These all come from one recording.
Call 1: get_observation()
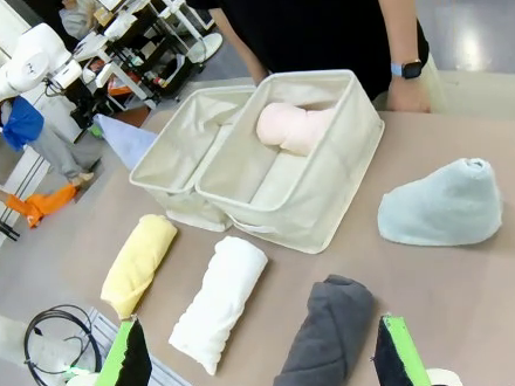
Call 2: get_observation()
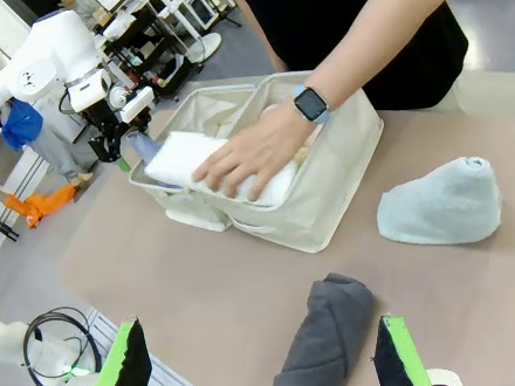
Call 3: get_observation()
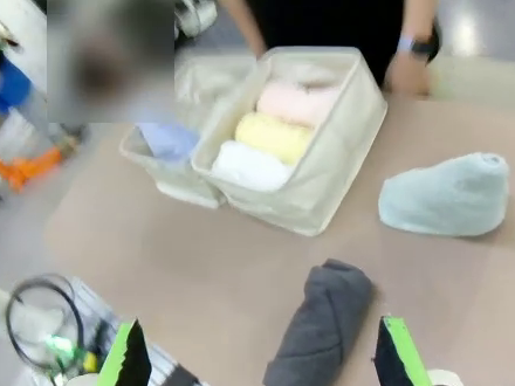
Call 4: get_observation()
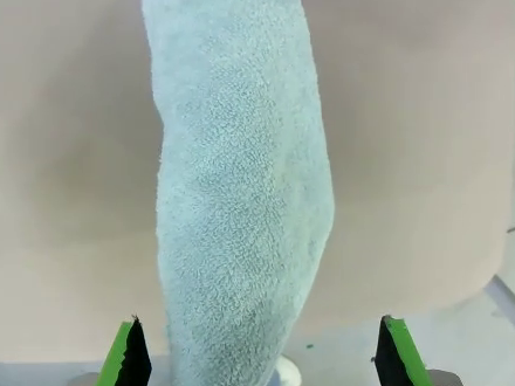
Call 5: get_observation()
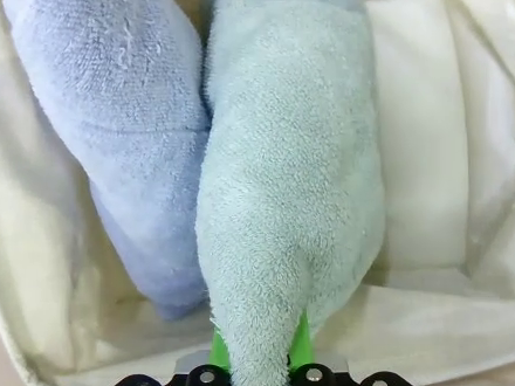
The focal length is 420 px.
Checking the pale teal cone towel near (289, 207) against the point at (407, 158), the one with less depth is the pale teal cone towel near (289, 207).
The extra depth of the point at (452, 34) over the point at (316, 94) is 8.2 centimeters.
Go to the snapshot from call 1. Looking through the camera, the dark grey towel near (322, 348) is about 51.2 centimeters away.
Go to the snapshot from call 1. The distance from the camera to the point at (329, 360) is 50.5 centimeters.
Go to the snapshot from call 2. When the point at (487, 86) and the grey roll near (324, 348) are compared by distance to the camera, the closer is the grey roll near (324, 348).
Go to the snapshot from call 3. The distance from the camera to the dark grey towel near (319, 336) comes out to 50.7 centimeters.
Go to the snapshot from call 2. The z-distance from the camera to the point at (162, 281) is 85.6 centimeters.
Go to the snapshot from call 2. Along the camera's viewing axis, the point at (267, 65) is 287.4 centimeters out.
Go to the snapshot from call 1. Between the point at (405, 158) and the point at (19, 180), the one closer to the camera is the point at (405, 158).
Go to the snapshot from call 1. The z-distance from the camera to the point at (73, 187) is 344.9 centimeters.
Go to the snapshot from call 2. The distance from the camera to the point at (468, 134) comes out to 63.7 centimeters.
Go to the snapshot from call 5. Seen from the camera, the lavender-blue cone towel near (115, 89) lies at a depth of 14.6 centimeters.
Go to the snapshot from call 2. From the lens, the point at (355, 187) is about 70.0 centimeters away.
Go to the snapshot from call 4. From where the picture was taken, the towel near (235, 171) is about 15.7 centimeters away.
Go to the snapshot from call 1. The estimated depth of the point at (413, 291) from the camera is 55.3 centimeters.
